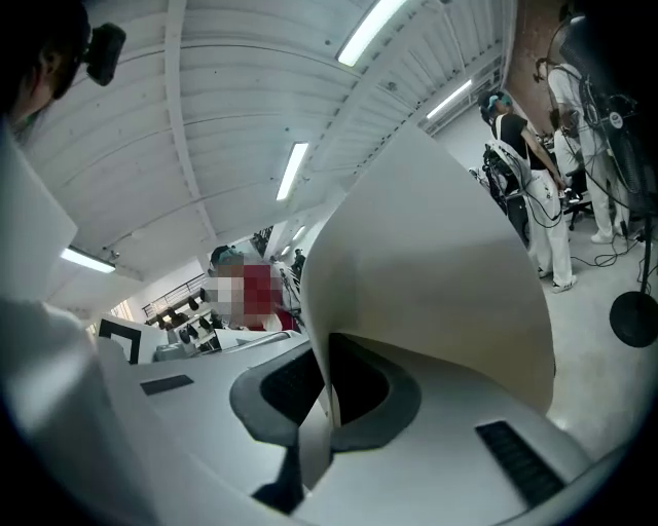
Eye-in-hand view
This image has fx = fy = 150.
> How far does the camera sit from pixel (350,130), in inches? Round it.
Around 93 in.
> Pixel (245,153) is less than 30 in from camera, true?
nope
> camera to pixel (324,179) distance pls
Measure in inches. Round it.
Close to 144 in.
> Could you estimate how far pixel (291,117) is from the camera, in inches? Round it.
61 in, roughly.
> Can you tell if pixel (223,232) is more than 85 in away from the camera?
yep
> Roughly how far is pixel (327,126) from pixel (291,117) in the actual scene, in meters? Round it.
That's roughly 0.69 m.
